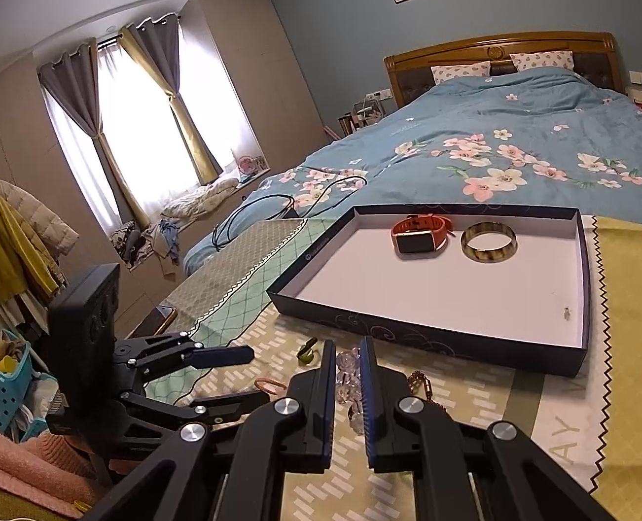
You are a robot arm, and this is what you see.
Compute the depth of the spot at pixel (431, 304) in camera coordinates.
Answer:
about 0.26 m
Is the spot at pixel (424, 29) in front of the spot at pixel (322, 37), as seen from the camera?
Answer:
yes
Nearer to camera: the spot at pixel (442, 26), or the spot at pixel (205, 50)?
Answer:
the spot at pixel (442, 26)
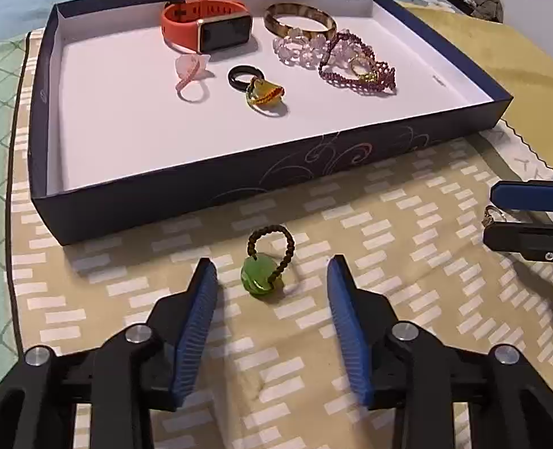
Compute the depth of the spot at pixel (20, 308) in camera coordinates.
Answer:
about 0.11 m
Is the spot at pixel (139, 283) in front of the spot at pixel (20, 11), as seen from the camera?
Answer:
yes
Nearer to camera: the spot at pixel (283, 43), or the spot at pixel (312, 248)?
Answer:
the spot at pixel (312, 248)
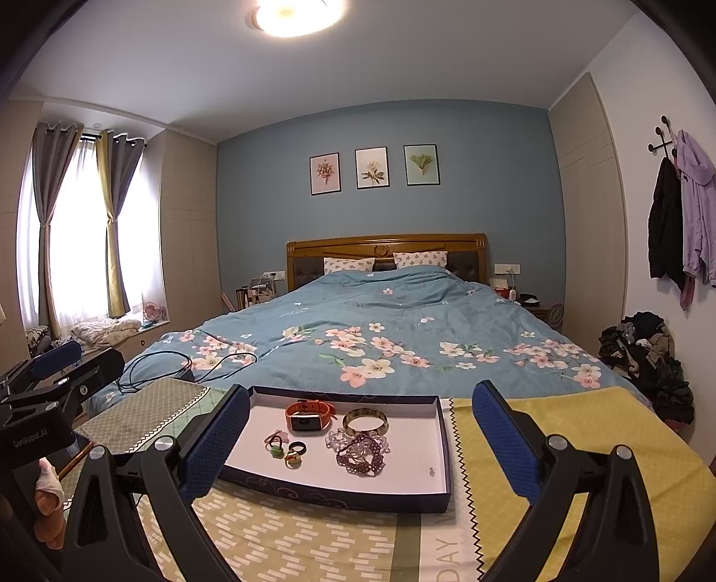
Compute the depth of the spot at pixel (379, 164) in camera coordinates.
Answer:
about 2.24 m
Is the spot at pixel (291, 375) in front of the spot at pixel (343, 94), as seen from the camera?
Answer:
yes
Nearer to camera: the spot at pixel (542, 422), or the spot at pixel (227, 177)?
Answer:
the spot at pixel (542, 422)
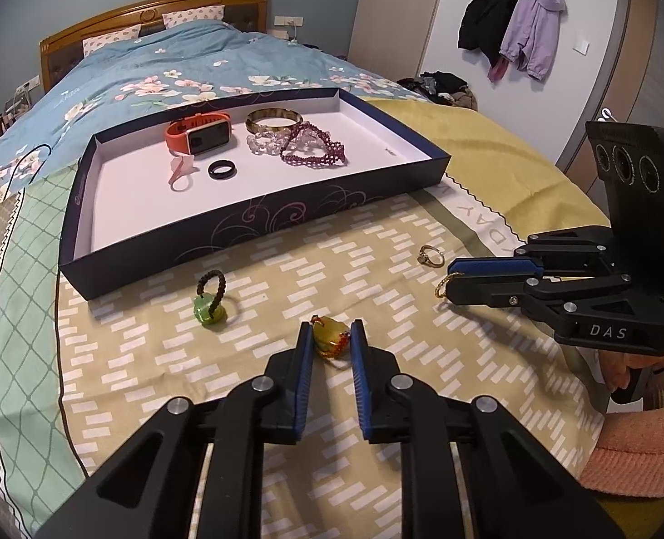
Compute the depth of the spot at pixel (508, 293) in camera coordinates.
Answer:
about 0.12 m
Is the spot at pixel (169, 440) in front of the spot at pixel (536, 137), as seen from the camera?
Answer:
yes
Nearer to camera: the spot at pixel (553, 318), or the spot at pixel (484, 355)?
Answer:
the spot at pixel (553, 318)
